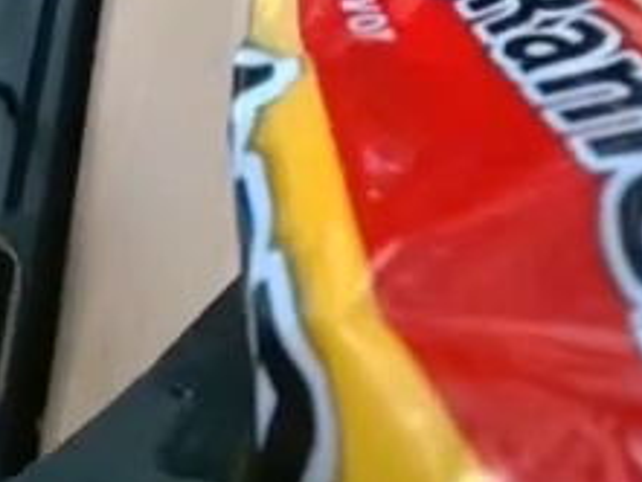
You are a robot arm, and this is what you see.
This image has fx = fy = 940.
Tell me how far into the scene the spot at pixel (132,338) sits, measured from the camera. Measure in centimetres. 23.6
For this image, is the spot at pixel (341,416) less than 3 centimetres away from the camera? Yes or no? no
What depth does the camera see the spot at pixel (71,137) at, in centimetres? 27.7
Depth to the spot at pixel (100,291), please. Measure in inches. 9.7
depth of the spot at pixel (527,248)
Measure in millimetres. 65
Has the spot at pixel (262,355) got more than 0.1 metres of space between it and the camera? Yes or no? no
